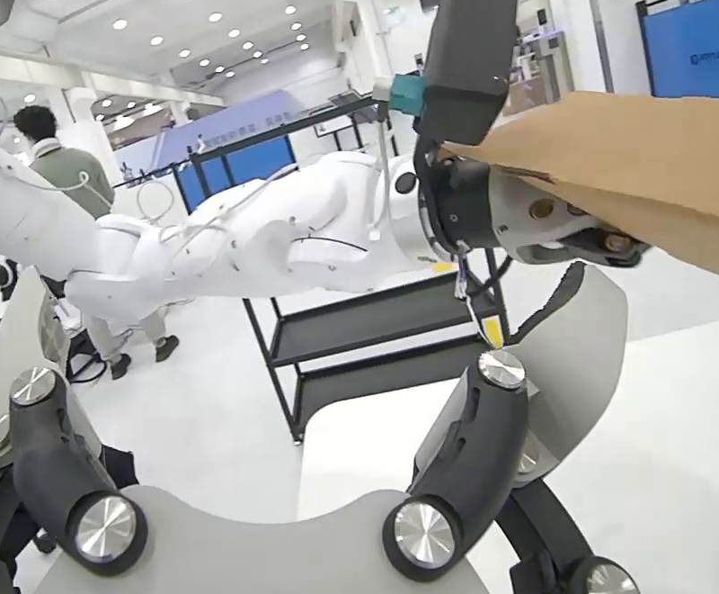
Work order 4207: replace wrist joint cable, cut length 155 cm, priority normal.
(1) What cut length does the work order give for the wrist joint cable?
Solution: The work order gives a cut length of 155 cm.
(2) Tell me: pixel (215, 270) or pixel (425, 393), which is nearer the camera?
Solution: pixel (215, 270)
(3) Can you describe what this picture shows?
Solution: A white robot arm reaches across a bright indoor space beside a brown object, with grey and black robot parts in front and a black shelved cart and a person behind.
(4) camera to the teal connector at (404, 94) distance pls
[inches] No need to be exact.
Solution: 7 inches
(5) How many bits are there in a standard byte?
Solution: Eight bits
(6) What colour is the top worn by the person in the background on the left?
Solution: The person's top is a greyish green.
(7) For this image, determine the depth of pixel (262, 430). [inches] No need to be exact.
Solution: 65 inches
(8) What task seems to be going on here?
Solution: A robot arm seems to be handling a brown, cardboard-like object, though the exact task isn't clear.
